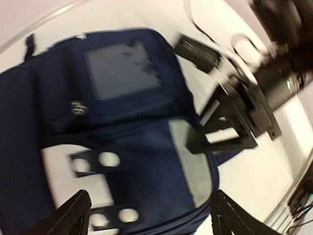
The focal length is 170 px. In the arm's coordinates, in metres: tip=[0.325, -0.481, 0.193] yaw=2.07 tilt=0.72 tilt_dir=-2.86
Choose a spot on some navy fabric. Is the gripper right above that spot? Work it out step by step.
Navy fabric: pixel (136, 147)
Spot straight below the gripper: (139, 181)
Gap right in the image ≈ -0.003 m
Gap up in the image ≈ 0.037 m
Image right, in the arm's axes = (cos(yaw), sin(yaw)) = (cos(2.07), sin(2.07)) = (-0.479, 0.878)
Image up, in the arm's axes = (-sin(yaw), cos(yaw)) = (-0.878, -0.479)
Move = gap right · image right + gap up · image up = -0.003 · (-0.479, 0.878) + 0.037 · (-0.878, -0.479) = (-0.031, -0.020) m
Target = tip + move = (0.325, -0.481) + (-0.031, -0.020) = (0.294, -0.501) m
Length of the move = √((-0.031)² + (-0.020)²) = 0.037 m
Lined up (within 0.02 m)? 0.037 ≥ 0.02, so no
